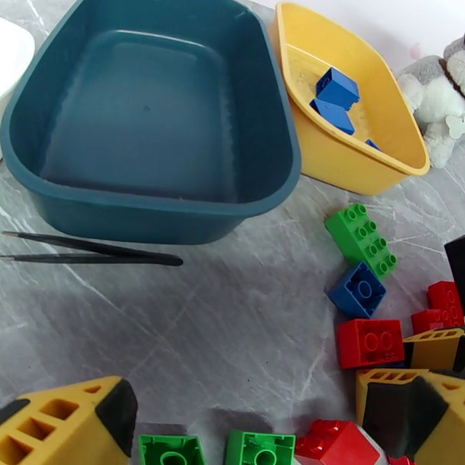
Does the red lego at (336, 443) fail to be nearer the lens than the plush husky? no
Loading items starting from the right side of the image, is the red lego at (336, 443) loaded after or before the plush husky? after
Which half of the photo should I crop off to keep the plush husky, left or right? left
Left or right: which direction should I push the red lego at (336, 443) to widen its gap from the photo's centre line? right
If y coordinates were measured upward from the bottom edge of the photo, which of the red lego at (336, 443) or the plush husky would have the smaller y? the red lego
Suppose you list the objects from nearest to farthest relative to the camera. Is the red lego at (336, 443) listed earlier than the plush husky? yes
